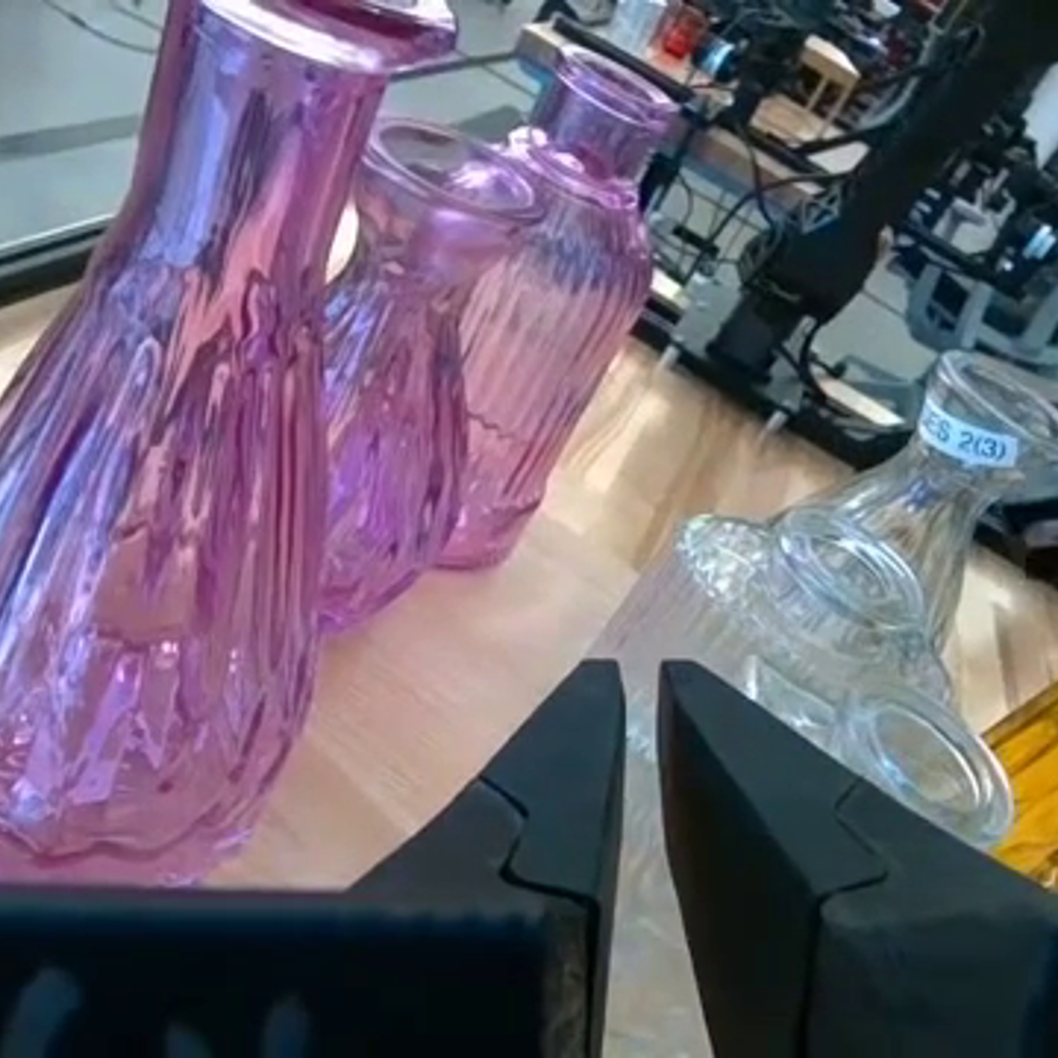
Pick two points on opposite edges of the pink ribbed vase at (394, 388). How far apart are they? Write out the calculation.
True size: about 11.1 cm
Opposite edges: (327, 631), (465, 138)
Size in the image = sqrt((465 - 327)^2 + (631 - 138)^2) = 512 px
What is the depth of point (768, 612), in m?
0.17
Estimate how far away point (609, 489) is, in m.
0.63
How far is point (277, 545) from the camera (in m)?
0.14
